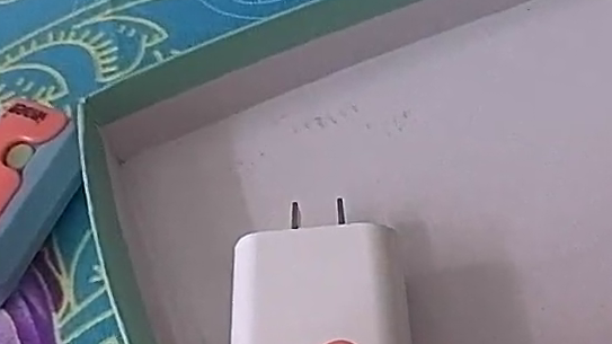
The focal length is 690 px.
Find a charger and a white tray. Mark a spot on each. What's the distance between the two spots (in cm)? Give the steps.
Charger: at (328, 282), depth ≈ 15.9 cm
White tray: at (560, 108), depth ≈ 22.0 cm
Offset in the image plane ≈ 8.7 cm
Depth offset = 22.0 - 15.9 = 6.1 cm
Total distance = √(offset in the image plane² + depth offset²) = √(8.7² + 6.1²) = 10.6 cm
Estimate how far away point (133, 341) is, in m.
0.154
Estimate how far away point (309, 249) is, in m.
0.164
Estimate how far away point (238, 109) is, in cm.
22.7
